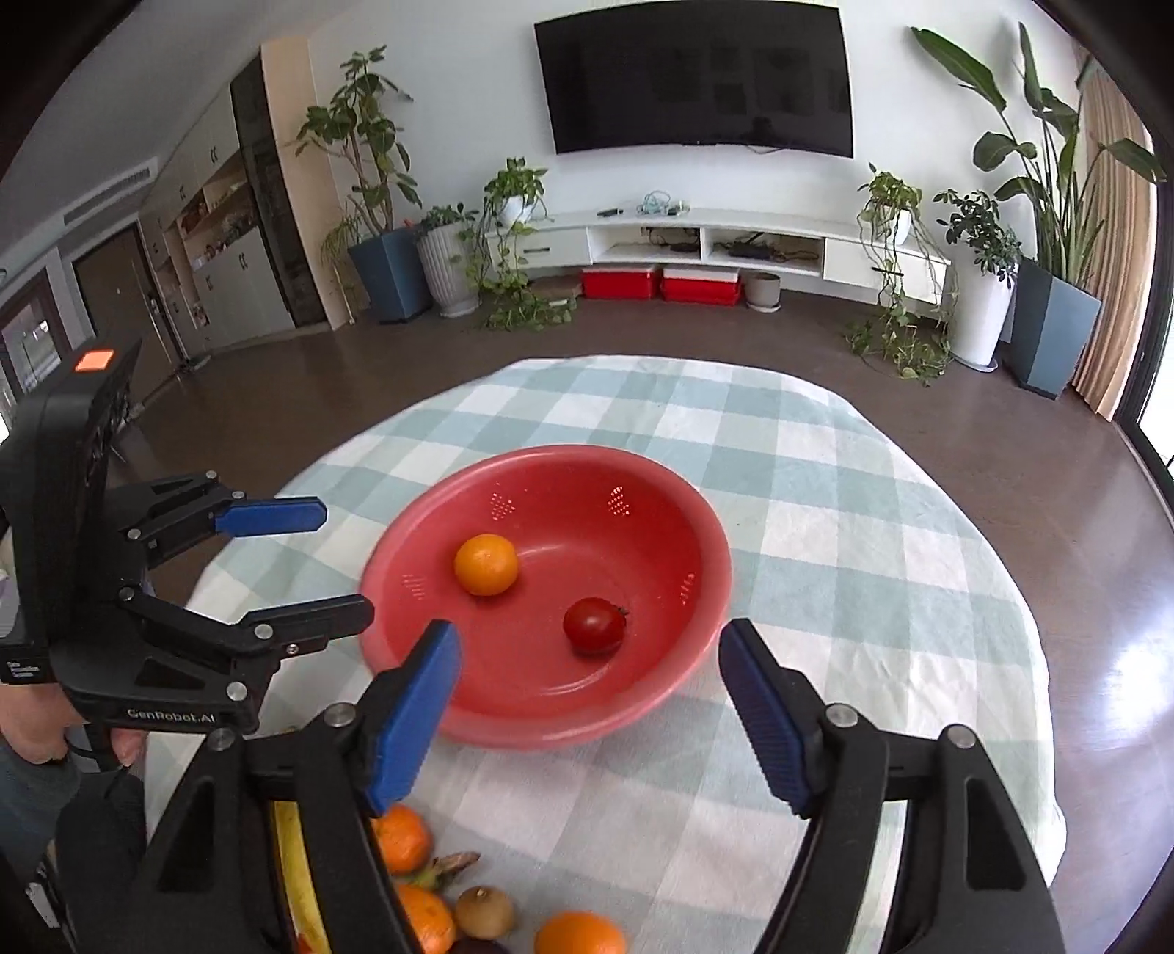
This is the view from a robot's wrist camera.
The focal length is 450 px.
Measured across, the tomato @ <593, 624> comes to 3.4 centimetres.
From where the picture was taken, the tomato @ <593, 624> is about 23.0 centimetres away.
